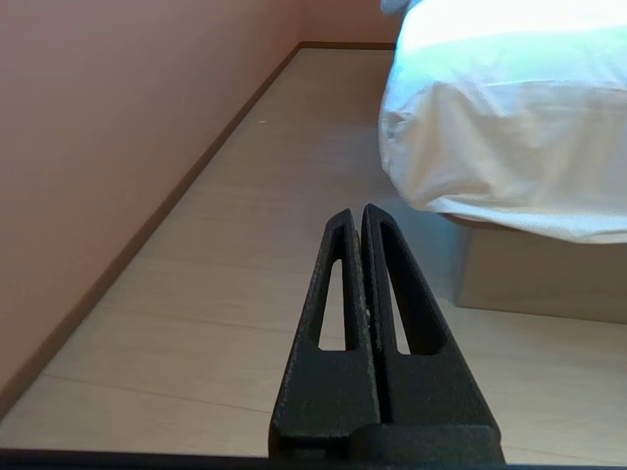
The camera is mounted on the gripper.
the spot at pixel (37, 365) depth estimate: 89.8cm
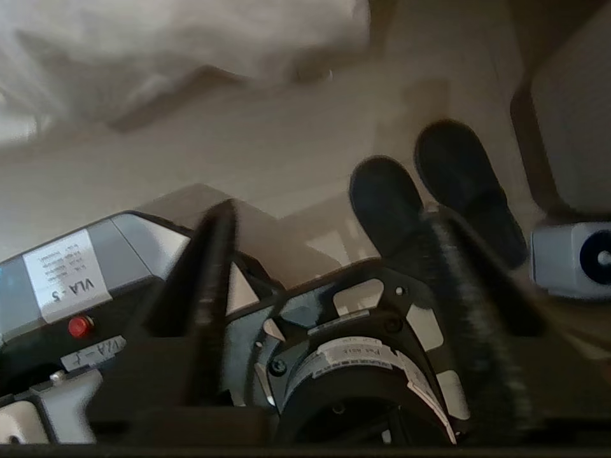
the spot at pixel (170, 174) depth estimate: 79.4cm
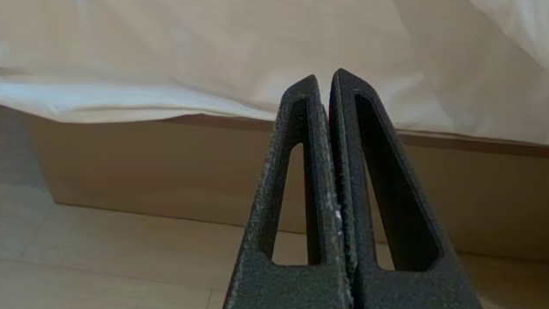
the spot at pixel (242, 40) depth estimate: 66.2cm
